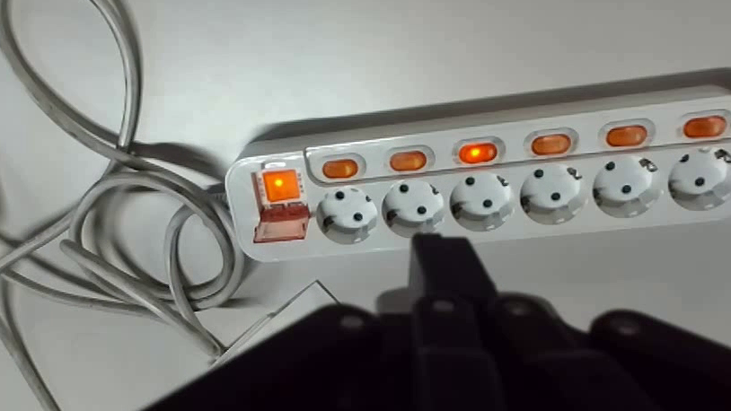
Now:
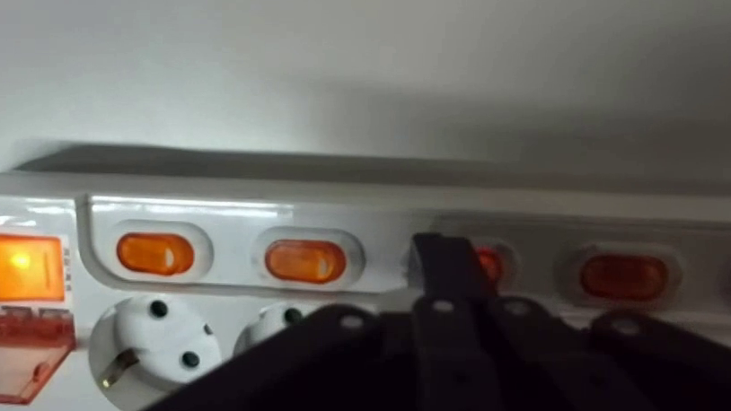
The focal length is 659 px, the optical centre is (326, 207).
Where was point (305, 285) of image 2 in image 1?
[409, 172]
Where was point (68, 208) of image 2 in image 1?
[300, 155]
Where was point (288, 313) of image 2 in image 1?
[402, 187]
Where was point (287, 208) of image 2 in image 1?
[397, 138]
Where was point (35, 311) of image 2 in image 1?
[286, 204]
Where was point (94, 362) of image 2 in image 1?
[318, 222]
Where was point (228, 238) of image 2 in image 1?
[372, 156]
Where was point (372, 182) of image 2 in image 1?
[431, 118]
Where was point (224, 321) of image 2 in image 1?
[375, 194]
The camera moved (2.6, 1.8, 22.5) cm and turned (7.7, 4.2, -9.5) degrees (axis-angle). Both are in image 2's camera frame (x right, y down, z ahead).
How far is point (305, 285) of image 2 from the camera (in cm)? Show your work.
Match in image 1: (409, 172)
Lens distortion: small
Without the rotation = (409, 172) rotated by (-7.7, -4.2, 9.5) degrees = (358, 270)
Shift in x = 358 - 305 = 53 px
Pixels from centre = 358 - 326 = 32 px
Depth = (focal length * move right - pixels from centre * move ahead) / shift = (659 * 2.6 - 32 * 22.5) / 53 = (1713.4 - 720) / 53 = 993.4 / 53 = 18.7 cm
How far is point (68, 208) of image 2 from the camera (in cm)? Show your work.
Match in image 1: (300, 155)
Lens distortion: small
Without the rotation = (300, 155) rotated by (-7.7, -4.2, 9.5) degrees = (253, 236)
Shift in x = 253 - 68 = 185 px
Pixels from centre = 253 - 326 = -73 px
Depth = (focal length * move right - pixels from centre * move ahead) / shift = (659 * 2.6 - (-73) * 22.5) / 185 = (1713.4 - (-1642.5)) / 185 = 3355.9 / 185 = 18.1 cm
